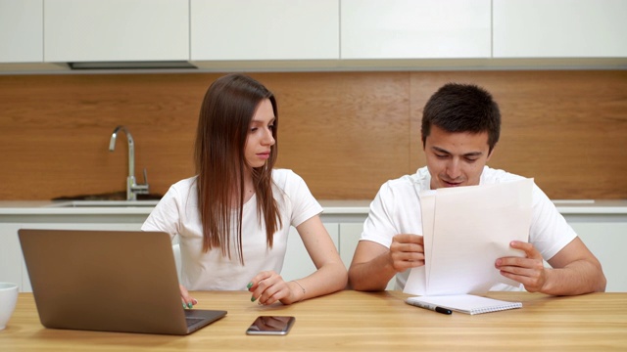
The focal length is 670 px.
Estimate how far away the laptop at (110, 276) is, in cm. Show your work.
Edges: (36, 308), (226, 312)
Physical size parallel to the image plane ≈ 32.3 cm
Apparent size = √((226 - 36)² + (312 - 308)²) = 190 px
Distance from the camera = focal length × physical size / apparent size = 670 × 32.3 / 190 = 113.9 cm
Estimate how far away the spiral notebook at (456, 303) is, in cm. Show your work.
Edges: (406, 303), (522, 303)
Physical size parallel to the image plane ≈ 23.5 cm
Apparent size = 522 - 406 = 116 px
Distance from the camera = focal length × physical size / apparent size = 670 × 23.5 / 116 = 135.7 cm
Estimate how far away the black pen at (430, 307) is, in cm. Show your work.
Edges: (408, 302), (452, 313)
Physical size parallel to the image plane ≈ 9.0 cm
Apparent size = √((452 - 408)² + (313 - 302)²) = 45 px
Distance from the camera = focal length × physical size / apparent size = 670 × 9.0 / 45 = 134.0 cm
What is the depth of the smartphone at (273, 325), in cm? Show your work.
Edges: (250, 325), (292, 325)
Physical size parallel to the image plane ≈ 7.5 cm
Apparent size = 292 - 250 = 42 px
Distance from the camera = focal length × physical size / apparent size = 670 × 7.5 / 42 = 119.6 cm
